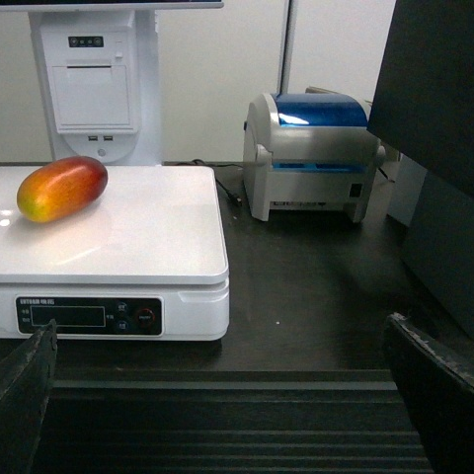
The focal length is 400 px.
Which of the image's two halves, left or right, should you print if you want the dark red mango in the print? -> left
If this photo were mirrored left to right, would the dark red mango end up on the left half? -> no
